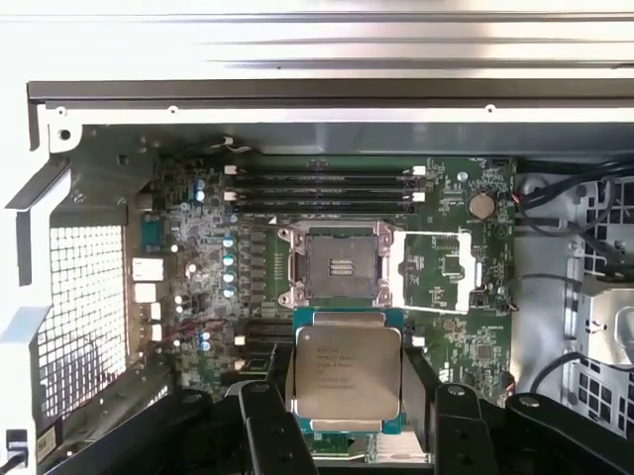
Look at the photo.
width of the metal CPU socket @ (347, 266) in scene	5.7 centimetres.
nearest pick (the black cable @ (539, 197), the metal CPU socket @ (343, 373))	The metal CPU socket.
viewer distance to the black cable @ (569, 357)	31.7 centimetres.
